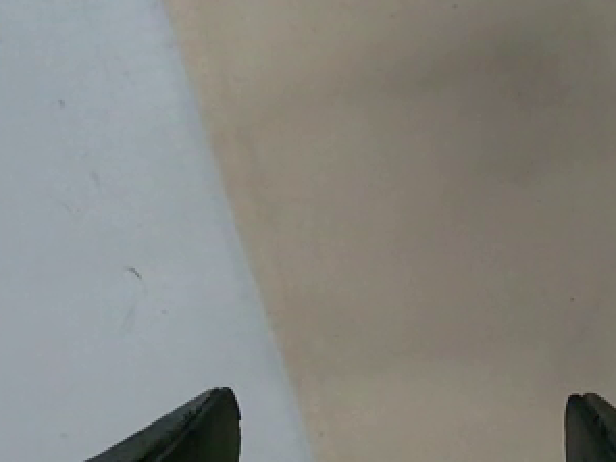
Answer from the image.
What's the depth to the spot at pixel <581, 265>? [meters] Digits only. 0.226
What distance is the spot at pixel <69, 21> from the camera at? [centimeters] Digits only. 24.4
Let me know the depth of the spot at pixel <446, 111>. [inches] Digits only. 8.8
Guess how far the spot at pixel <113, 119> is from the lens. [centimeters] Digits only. 25.1
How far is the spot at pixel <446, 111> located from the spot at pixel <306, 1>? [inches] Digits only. 1.8
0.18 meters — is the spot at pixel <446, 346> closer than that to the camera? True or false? False.
